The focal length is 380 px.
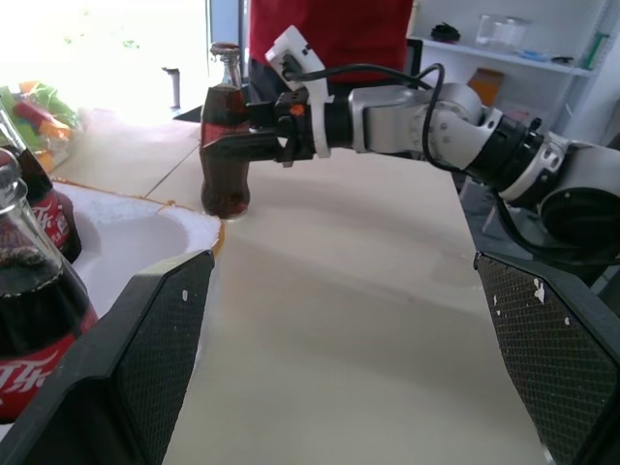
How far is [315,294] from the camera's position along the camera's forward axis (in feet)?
1.149

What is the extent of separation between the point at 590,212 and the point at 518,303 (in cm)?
29.6

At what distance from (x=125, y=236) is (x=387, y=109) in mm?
239

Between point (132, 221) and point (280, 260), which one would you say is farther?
point (280, 260)

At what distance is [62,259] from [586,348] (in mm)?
181

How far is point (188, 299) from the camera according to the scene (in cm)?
8.4

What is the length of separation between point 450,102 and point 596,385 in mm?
307

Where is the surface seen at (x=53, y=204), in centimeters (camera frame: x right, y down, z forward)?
(-15.7, -1.8, 23.3)

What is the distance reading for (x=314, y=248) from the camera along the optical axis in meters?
0.406

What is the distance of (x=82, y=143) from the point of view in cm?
54.7

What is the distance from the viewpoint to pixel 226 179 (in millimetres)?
406

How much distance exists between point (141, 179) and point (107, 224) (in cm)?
25.7

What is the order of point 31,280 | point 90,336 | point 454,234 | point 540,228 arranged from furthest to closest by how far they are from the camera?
point 454,234, point 540,228, point 31,280, point 90,336

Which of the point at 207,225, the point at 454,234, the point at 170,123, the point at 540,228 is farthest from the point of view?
the point at 170,123

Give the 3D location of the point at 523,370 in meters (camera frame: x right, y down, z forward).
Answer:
(0.045, 0.029, 0.080)

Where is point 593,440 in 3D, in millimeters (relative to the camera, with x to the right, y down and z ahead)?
(46, 34, 62)

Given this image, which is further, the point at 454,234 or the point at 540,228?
the point at 454,234

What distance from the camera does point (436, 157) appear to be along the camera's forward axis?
352 millimetres

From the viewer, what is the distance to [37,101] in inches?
19.64

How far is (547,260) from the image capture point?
355mm

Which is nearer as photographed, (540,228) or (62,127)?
(540,228)

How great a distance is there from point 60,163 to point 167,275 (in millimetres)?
504

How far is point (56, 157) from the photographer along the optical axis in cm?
47.1
